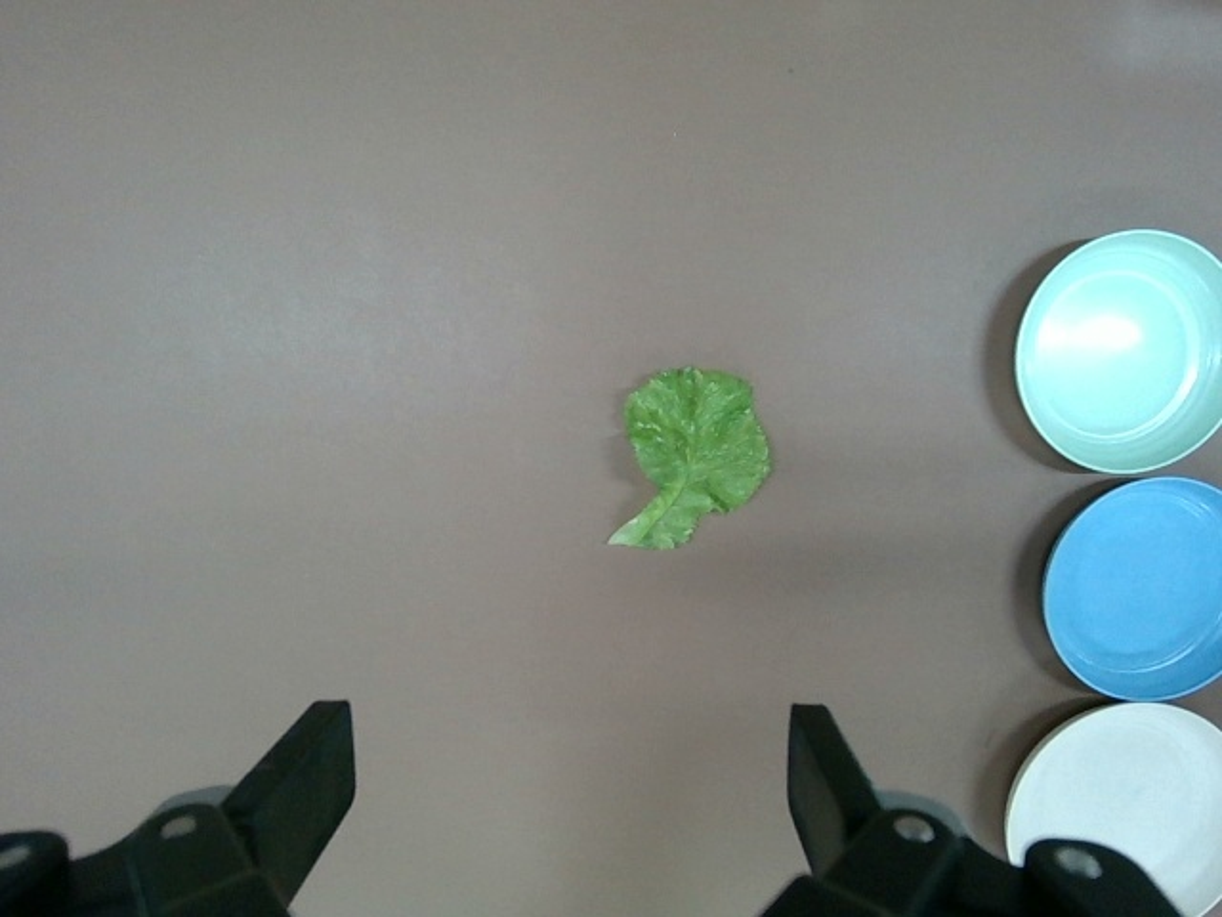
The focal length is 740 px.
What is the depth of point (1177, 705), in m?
0.669
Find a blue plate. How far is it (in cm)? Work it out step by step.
Pixel: (1135, 564)
Opposite edges: (1133, 482), (1133, 700)
Span in the image = 700 - 482 = 218 px
Real span ≈ 19.5 cm
Depth = focal length × real span / span in the image = 740 × 19.5 / 218 = 66.2 cm
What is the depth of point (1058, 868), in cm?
9.4
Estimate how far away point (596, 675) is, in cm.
64.4
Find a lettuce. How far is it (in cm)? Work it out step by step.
Pixel: (697, 438)
Opposite edges: (686, 540), (705, 371)
Span in the image = √((705 - 686)² + (540 - 371)²) = 170 px
Real span ≈ 14.2 cm
Depth = focal length × real span / span in the image = 740 × 14.2 / 170 = 61.8 cm
